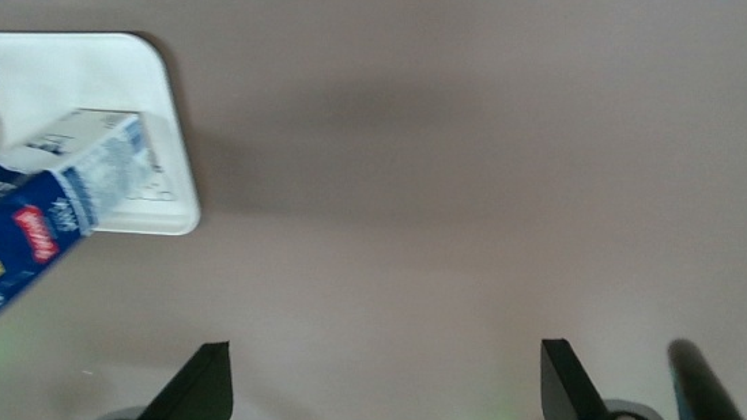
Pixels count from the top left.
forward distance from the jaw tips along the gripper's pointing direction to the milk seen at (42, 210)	25 cm
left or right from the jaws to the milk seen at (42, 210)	left
